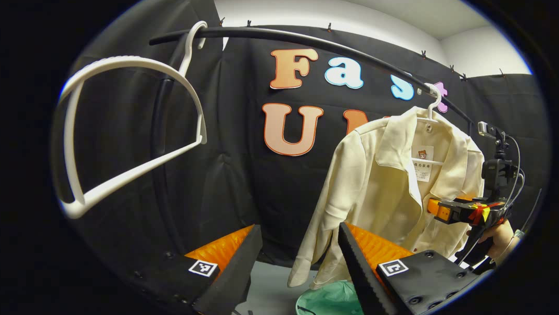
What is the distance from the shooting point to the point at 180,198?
2.161ft

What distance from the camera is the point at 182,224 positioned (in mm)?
646

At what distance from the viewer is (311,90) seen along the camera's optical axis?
0.896 meters

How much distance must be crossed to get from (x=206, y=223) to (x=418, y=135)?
1062mm

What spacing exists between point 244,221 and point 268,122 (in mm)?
824

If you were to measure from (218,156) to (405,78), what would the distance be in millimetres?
993

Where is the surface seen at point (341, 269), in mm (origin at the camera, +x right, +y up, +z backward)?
(175, -397, -378)

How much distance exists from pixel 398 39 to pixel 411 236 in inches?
61.05

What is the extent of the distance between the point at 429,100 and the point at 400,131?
3.435 ft

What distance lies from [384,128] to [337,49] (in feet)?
0.694

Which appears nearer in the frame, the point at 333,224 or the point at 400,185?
the point at 400,185

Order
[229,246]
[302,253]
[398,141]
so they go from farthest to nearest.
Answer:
[302,253] > [398,141] > [229,246]

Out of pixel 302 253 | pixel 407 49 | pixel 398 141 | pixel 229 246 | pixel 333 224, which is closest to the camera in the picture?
pixel 229 246

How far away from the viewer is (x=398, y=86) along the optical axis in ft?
2.615

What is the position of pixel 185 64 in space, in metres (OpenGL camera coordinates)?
(-0.118, 0.122, -0.146)

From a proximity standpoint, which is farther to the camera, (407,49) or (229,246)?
(407,49)

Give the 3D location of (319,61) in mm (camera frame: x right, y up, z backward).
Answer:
(231, 691, -866)

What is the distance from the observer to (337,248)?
1.126ft

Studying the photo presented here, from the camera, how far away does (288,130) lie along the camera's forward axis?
958 mm

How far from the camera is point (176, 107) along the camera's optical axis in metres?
0.594

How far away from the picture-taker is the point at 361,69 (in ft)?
2.719

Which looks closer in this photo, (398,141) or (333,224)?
(398,141)

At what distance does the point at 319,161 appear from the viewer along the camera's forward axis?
94.9cm
